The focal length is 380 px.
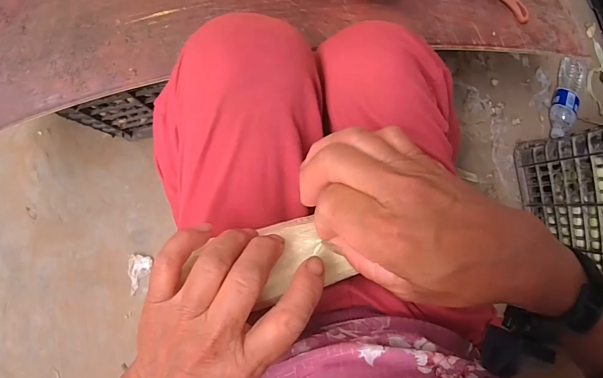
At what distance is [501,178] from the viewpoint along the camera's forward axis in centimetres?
67.2

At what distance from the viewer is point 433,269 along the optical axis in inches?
6.66

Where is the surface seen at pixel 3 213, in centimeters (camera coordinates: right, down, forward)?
(-59.8, 2.8, 59.5)

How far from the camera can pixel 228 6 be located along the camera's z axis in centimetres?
35.3

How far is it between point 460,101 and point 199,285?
0.641 meters

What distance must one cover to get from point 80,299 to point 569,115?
3.452 ft

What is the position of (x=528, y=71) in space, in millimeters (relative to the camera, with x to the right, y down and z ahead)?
(495, -272, 702)

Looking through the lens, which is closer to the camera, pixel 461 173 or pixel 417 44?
pixel 417 44

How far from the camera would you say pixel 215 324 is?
185 millimetres

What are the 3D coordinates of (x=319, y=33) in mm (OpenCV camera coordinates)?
(19, -155, 355)

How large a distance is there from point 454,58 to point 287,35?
21.62 inches

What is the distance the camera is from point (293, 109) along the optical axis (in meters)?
0.249

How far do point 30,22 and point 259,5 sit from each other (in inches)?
10.57

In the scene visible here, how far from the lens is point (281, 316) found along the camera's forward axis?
188 millimetres

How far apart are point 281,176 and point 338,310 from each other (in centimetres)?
11.5

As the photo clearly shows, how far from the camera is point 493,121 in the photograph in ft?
2.209

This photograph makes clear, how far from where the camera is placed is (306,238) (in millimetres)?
233

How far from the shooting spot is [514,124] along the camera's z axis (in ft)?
2.240

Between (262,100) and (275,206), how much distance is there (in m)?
0.074
